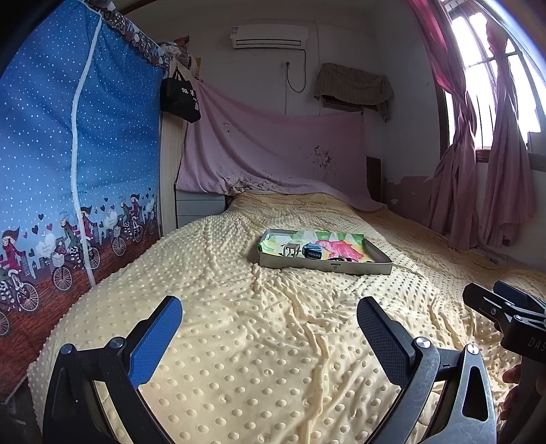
measured depth of pixel (238, 135): 176 cm
dist pixel (238, 135) to pixel (245, 253): 157 cm
camera proximity pixel (227, 118) vs pixel (157, 217): pixel (157, 217)
point-to-point distance pixel (376, 165)–pixel (157, 217): 203 cm
